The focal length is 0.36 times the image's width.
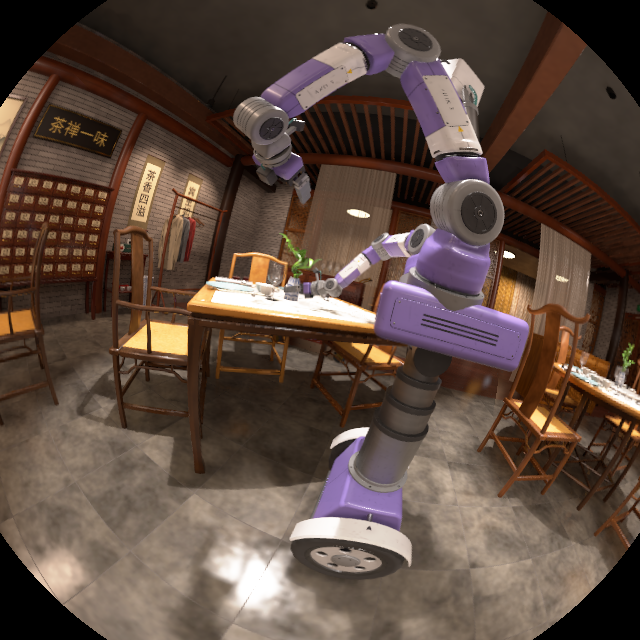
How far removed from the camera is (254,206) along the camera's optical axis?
493.7 centimetres

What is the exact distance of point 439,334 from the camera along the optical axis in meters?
0.345

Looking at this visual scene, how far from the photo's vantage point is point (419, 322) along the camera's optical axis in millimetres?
352

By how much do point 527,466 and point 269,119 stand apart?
223.5 centimetres

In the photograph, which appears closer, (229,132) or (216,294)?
(216,294)

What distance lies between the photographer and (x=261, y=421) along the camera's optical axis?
127.4cm

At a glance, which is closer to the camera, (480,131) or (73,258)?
(73,258)

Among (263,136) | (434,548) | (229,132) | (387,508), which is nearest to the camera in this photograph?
(263,136)

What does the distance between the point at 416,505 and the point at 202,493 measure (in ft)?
3.142

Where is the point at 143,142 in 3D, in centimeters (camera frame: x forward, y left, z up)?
(182.4, 241.4, 242.8)

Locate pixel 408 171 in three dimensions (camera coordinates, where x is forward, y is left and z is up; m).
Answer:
(2.843, -1.347, 2.260)

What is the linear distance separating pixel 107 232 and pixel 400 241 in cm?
325.2

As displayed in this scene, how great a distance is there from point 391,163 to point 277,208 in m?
3.066

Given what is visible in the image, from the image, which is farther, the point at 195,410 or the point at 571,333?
the point at 571,333

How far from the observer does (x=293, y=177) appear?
39.0 centimetres

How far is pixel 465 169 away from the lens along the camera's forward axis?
255 mm

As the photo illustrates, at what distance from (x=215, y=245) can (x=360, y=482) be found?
4.128 metres

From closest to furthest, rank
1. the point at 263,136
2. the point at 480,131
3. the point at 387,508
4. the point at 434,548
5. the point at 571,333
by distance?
the point at 263,136
the point at 387,508
the point at 434,548
the point at 571,333
the point at 480,131

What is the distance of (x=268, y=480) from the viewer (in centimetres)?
84.7

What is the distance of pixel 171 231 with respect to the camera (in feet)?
8.729

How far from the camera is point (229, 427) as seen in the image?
1.136 metres

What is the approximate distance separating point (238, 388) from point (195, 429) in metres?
0.874

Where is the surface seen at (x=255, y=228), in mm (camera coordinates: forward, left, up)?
(5280, 1597, 2266)
